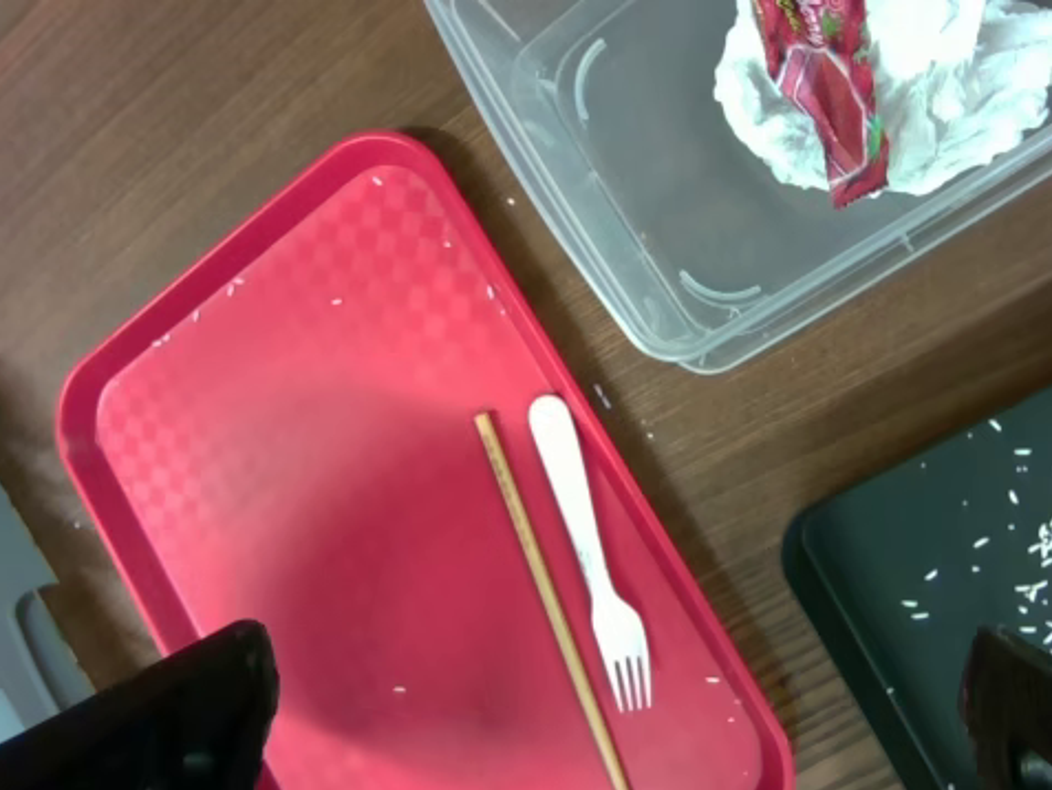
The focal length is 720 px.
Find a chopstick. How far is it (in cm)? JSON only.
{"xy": [484, 418], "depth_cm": 37.3}
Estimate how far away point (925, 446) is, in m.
0.33
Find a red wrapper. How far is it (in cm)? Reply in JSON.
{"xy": [828, 34], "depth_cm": 29.6}
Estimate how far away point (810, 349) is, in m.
0.34
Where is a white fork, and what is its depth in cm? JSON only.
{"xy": [616, 621], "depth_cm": 35.6}
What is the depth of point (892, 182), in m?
0.29
